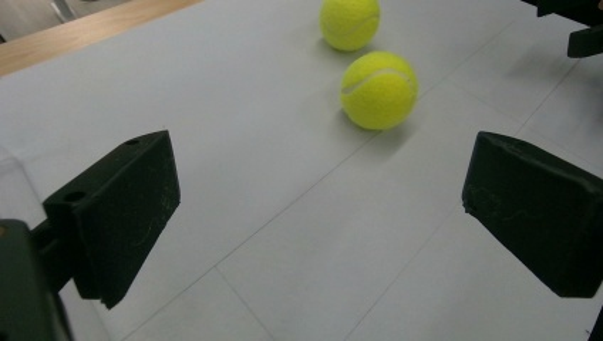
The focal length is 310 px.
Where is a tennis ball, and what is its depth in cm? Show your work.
Position in the image: (380, 84)
Endpoints: (379, 51), (379, 128)
Span in the image = 128 - 51 = 77 px
Physical span ~ 6.3 cm
Distance = focal length * physical span / span in the image = 310 * 6.3 / 77 = 25.4 cm
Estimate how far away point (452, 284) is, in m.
0.214
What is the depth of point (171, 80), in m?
0.315
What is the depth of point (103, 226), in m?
0.063
